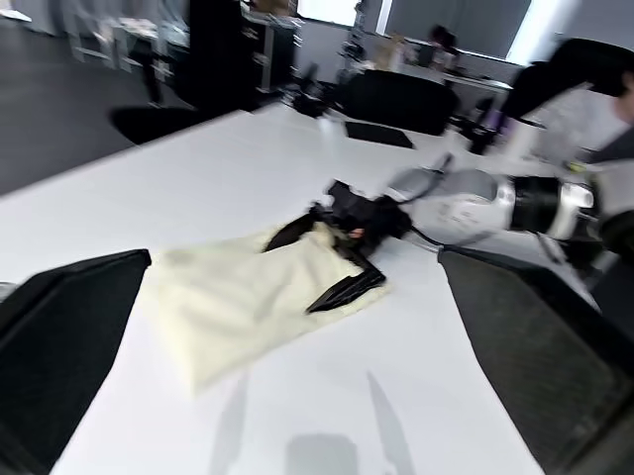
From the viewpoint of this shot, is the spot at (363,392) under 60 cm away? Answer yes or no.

Yes.

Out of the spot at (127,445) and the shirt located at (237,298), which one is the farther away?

The shirt located at (237,298).

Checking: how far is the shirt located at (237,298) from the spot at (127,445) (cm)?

14.3 cm.

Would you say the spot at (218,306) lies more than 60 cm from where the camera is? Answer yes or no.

No.

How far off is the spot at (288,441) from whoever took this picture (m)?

0.206 m.

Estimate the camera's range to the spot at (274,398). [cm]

22.8 cm.

